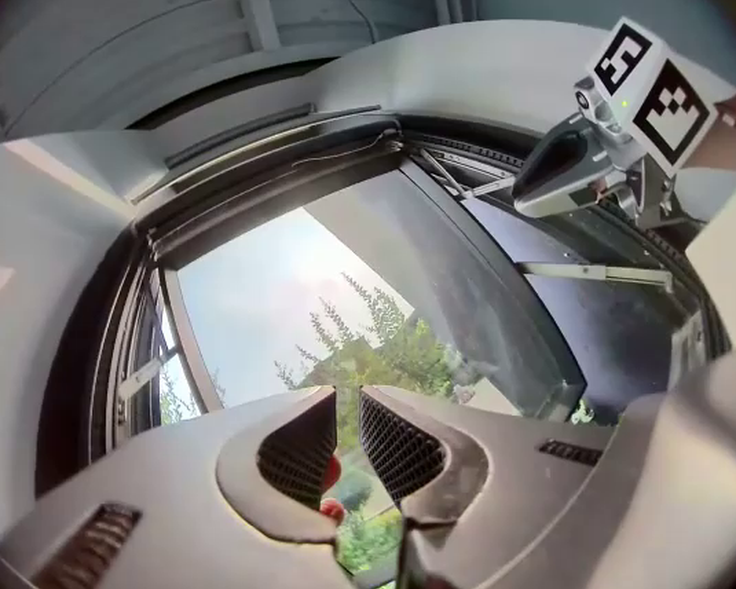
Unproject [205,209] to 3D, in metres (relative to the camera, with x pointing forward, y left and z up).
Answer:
(0.334, 0.330, 0.171)

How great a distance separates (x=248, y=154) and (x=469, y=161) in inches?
20.46

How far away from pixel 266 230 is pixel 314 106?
84.5cm

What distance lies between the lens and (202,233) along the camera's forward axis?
0.352 m

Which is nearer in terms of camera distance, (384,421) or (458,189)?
(384,421)

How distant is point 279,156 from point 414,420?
1.666ft

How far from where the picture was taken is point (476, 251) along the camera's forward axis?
1.582 feet

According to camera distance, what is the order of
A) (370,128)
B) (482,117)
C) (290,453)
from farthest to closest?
(370,128) > (482,117) > (290,453)

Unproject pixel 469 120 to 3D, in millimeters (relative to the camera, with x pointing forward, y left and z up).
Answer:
(340, -224, 369)

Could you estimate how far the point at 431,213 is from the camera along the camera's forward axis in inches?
20.06

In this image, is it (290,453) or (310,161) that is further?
(310,161)

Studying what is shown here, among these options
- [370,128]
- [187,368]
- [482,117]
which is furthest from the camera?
[370,128]

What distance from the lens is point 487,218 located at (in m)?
0.442

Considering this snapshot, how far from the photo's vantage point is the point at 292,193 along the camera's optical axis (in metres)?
0.422

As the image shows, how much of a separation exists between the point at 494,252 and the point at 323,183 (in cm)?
43.8

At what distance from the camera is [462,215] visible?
46.5 centimetres

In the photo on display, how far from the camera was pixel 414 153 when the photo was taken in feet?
1.591

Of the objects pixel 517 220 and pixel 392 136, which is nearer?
pixel 517 220

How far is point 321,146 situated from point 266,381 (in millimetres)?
509

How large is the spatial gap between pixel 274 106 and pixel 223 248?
2.832 feet

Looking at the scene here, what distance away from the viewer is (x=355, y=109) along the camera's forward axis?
486 millimetres

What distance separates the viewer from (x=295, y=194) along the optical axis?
1.403 feet

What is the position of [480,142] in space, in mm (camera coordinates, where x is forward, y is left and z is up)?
(340, -237, 309)
